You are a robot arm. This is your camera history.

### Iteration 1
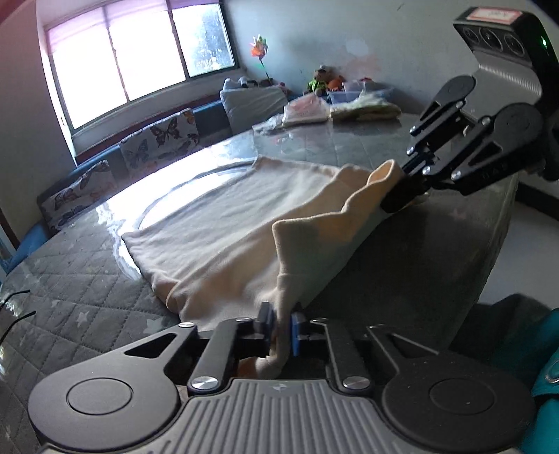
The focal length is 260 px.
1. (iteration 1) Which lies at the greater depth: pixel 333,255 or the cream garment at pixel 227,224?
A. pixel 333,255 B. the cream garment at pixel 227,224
B.
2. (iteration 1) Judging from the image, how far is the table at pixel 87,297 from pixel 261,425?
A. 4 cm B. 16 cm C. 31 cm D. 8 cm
C.

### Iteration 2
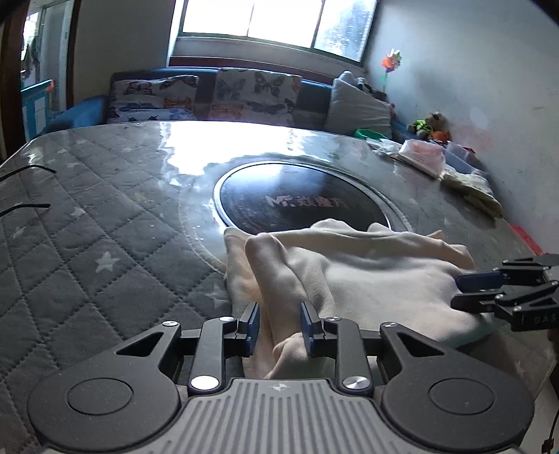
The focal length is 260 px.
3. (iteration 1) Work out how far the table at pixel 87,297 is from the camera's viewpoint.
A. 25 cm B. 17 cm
A.
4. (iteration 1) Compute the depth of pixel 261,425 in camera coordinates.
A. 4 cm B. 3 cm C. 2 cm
A.
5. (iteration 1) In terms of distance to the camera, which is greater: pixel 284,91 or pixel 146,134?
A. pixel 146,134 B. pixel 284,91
B.
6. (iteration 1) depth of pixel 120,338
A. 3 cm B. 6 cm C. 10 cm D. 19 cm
D.
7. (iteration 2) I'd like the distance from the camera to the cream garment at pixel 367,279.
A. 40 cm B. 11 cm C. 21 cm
C.
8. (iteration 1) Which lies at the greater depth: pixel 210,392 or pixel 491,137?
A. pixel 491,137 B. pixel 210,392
A.
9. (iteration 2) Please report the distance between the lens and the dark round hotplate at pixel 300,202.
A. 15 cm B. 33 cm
B.
